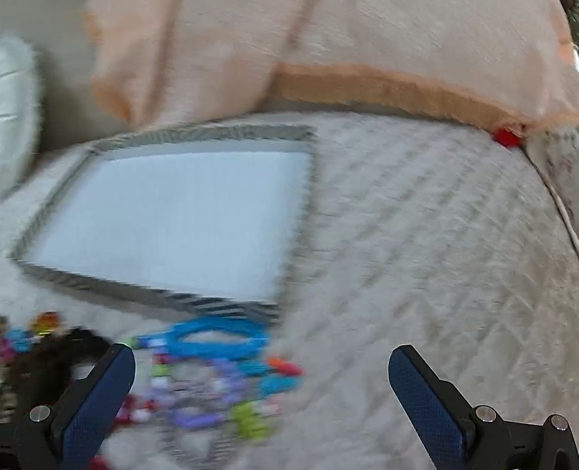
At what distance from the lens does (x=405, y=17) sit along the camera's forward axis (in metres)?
0.312

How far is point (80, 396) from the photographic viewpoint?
0.062m

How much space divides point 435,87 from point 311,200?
0.902ft

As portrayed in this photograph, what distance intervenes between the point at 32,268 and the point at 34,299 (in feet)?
0.123

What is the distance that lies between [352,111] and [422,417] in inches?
16.88

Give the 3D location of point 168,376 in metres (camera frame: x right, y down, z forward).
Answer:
(-0.082, 0.097, 0.181)

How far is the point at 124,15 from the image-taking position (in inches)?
12.92

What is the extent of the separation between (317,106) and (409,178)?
0.188 m

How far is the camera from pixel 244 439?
0.160 meters

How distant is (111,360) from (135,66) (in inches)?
18.25

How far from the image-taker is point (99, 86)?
383mm

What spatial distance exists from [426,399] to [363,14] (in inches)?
16.49

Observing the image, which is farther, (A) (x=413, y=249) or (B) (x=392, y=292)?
(A) (x=413, y=249)

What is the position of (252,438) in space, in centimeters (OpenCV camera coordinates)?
(-2.0, 12.7, 16.0)

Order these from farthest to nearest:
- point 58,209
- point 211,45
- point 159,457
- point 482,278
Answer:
point 211,45 > point 58,209 > point 482,278 > point 159,457

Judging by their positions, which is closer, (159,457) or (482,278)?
(159,457)

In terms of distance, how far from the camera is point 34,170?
1.514ft

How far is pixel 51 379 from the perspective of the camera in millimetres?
159

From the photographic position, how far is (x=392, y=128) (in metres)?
0.394

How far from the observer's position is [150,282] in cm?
24.8

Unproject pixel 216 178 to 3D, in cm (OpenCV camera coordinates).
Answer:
(-8.1, -6.5, 33.8)

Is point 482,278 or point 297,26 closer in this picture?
point 482,278

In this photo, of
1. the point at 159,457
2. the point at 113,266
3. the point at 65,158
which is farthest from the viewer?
the point at 65,158
